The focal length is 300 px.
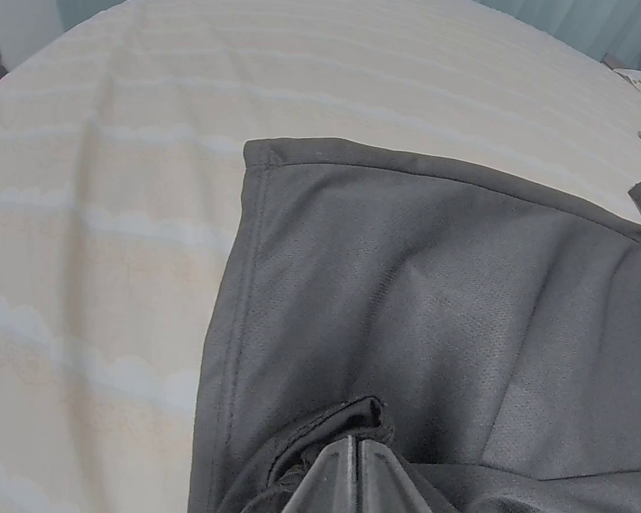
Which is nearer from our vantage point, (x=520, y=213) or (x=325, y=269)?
(x=325, y=269)

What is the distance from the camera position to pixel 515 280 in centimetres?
14.2

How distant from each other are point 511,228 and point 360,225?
99mm

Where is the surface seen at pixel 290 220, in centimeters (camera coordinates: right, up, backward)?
(-1.6, 1.8, -15.5)

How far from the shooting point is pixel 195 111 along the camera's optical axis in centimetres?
21.3

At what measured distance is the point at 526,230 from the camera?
166mm

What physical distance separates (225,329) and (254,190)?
0.264 ft

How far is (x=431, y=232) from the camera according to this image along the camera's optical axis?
6.19 inches

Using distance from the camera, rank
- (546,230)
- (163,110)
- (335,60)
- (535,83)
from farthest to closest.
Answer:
1. (535,83)
2. (335,60)
3. (163,110)
4. (546,230)

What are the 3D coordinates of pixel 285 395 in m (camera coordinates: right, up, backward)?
(-0.014, -0.054, -0.109)

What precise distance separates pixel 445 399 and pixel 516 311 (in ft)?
0.204

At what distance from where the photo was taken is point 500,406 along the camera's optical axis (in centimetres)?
10.6

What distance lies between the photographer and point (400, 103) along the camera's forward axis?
0.247 m

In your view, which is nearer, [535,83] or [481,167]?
[481,167]

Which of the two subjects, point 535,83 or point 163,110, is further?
point 535,83

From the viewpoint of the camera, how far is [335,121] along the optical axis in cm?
21.9

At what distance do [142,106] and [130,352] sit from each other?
0.660 ft

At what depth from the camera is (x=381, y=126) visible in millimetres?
223

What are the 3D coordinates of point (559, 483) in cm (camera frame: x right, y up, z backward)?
(10.8, -10.1, -8.5)

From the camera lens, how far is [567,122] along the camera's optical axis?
0.999 feet

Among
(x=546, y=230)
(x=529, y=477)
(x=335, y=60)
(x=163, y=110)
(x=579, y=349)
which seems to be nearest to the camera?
(x=529, y=477)

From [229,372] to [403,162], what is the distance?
0.153m

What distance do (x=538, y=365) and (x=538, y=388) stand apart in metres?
0.012
